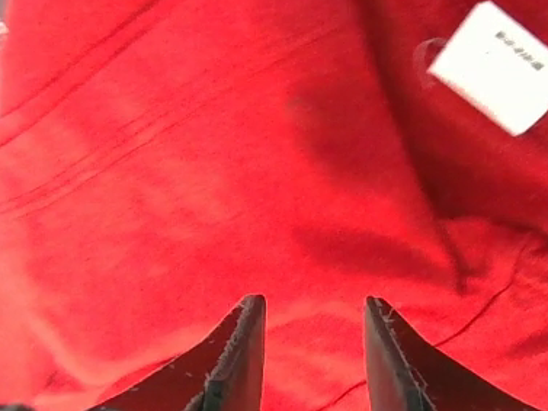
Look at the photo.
What's the distance to point <114, 51> from the camera position, in centimetres? Don't use digits.
Seventeen centimetres

In this picture, how far from the camera is point <255, 269>, in centimetres? Don't use digits.
Nineteen centimetres

depth from camera for point <147, 304>
Give it in centimetres. Don't use digits.
Twenty-three centimetres

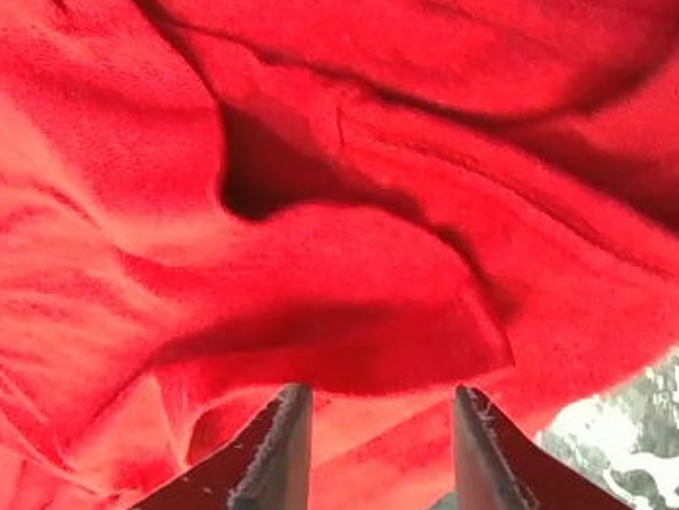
What's the distance to point <458, 92> from the camera position, in centimetres? Don't use digits.
Sixteen centimetres

In this picture, how far from the camera is point <592, 96>, in centimetres? Don't use digits.
Fifteen centimetres

depth from camera for point <39, 222>
Give it in centimetres. Don't use digits.
Twenty-four centimetres

